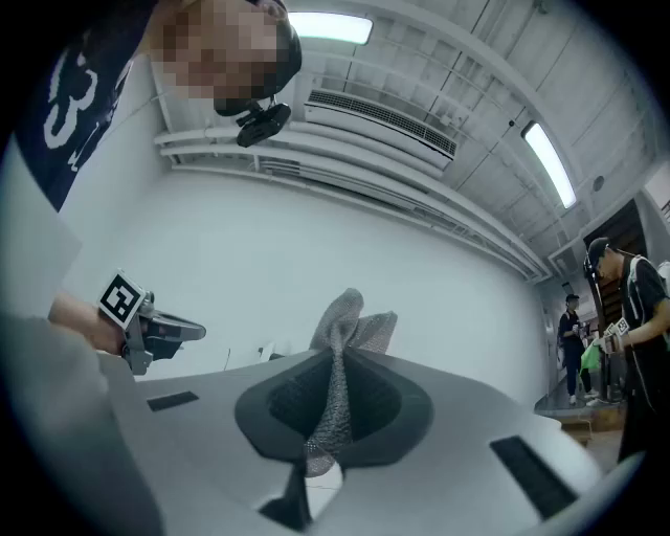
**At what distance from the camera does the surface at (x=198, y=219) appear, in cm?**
About 122.1 centimetres.

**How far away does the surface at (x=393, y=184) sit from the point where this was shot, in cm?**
About 136.4 centimetres.

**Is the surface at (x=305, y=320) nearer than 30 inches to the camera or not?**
No.

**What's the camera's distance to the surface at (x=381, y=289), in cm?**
About 128.4 centimetres.

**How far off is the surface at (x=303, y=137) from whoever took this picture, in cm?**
About 111.3 centimetres.

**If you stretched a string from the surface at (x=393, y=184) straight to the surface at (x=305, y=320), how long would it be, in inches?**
About 55.9 inches.

